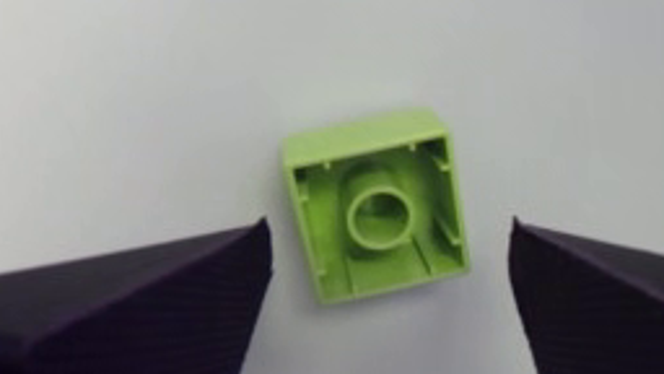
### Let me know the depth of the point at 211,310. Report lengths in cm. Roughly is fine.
9

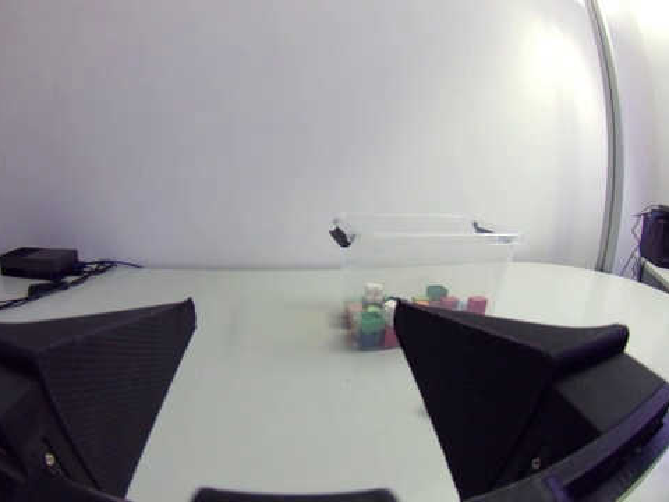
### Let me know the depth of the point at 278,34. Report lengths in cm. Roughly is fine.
65

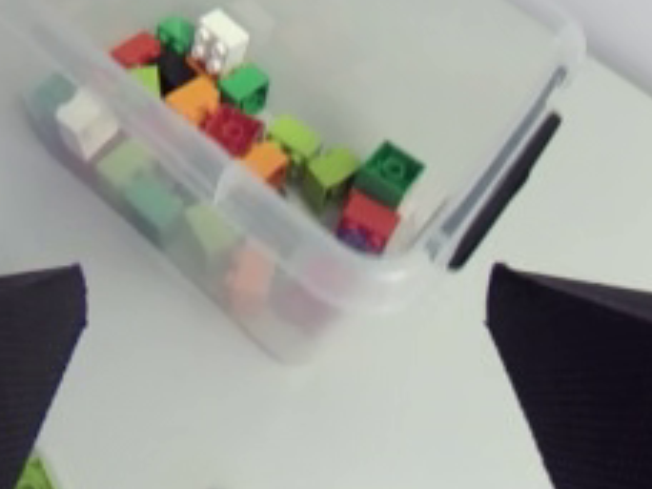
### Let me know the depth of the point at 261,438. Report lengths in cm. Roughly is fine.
34

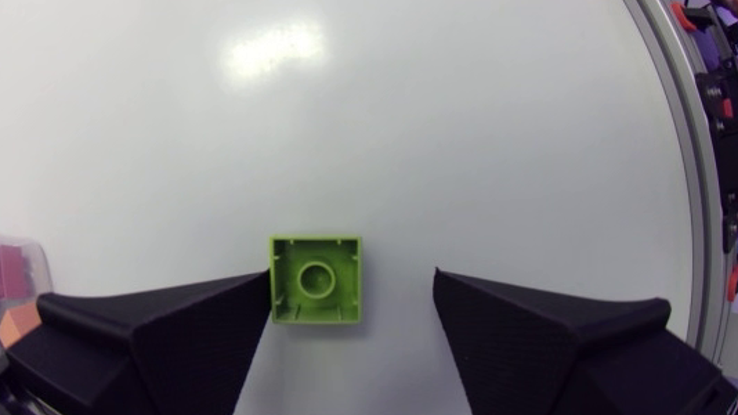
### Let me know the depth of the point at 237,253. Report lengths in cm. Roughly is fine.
12

